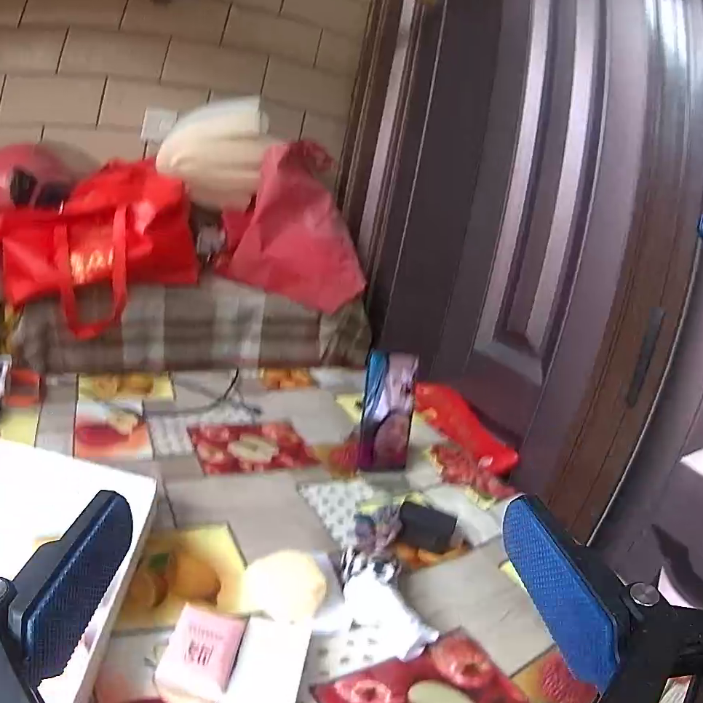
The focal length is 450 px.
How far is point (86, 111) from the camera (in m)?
0.856
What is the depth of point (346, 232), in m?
0.934
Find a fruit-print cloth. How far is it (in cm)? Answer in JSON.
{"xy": [251, 496], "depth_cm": 51.2}
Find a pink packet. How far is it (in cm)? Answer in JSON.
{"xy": [207, 649], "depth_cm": 28.4}
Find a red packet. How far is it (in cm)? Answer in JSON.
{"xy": [466, 427], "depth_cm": 96.3}
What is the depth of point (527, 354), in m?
0.864
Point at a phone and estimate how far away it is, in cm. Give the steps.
Location: (387, 412)
Edge pixels: (380, 471), (394, 353)
Size in the image = √((394 − 380)² + (471 − 353)²) = 119 px
Real size ≈ 16.2 cm
Depth = focal length × real size ÷ size in the image = 450 × 16.2 ÷ 119 = 61.3 cm
